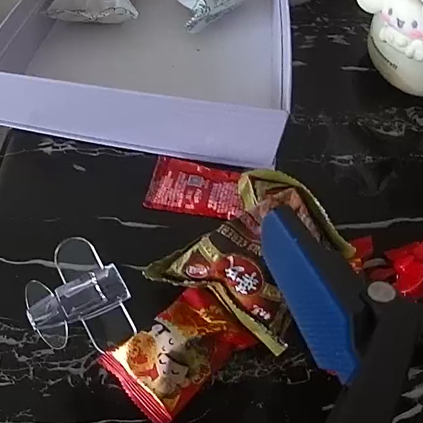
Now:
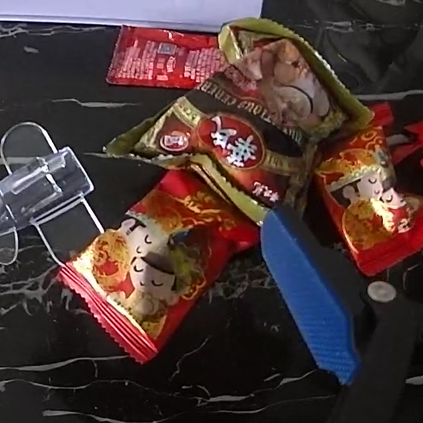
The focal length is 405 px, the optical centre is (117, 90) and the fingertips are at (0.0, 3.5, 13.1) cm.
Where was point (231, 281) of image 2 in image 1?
[229, 370]
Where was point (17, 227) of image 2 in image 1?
[68, 321]
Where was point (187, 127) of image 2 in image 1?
[208, 262]
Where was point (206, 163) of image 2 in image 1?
[219, 287]
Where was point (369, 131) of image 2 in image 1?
[349, 263]
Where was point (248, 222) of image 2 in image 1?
[246, 331]
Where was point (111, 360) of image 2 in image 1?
out of view
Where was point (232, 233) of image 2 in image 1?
[233, 338]
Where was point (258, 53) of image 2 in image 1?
[269, 201]
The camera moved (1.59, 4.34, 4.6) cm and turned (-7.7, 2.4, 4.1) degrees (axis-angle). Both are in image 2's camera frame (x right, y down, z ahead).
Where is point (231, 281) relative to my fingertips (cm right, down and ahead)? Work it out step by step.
Match in image 1: (229, 370)
Lens distortion: too large to triangulate
Depth by eye ~ 15.0 cm
Right of the camera ~ 4.7 cm
Down from the camera ~ 7.9 cm
Offset = (right, down, depth) - fingertips = (4.7, 7.9, 15.0) - (0.0, 3.5, 13.1) = (4.7, 4.4, 1.9) cm
Would closing now pinch that exact spot? no
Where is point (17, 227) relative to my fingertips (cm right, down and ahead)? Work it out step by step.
Match in image 1: (68, 321)
Lens distortion: noticeable, but triangulation still works here
Corrected for the turn = (68, 321) rotated by (7.7, -2.4, -4.1) degrees = (68, 258)
Shift in x = 68 - 17 = 51 px
Pixels from centre = 68 - 117 = -49 px
Depth = (focal length * move right - pixels from centre * move ahead) / shift = (405 * 1.59 - (-49) * 4.6) / 51 = (643.95 - (-225.4)) / 51 = 869.35 / 51 = 17.0 cm
Right of the camera ~ -4.5 cm
Down from the camera ~ 6.1 cm
Offset = (right, down, depth) - fingertips = (-4.5, 6.1, 17.0) - (0.0, 3.5, 13.1) = (-4.5, 2.6, 3.9) cm
Would closing now pinch that exact spot? no
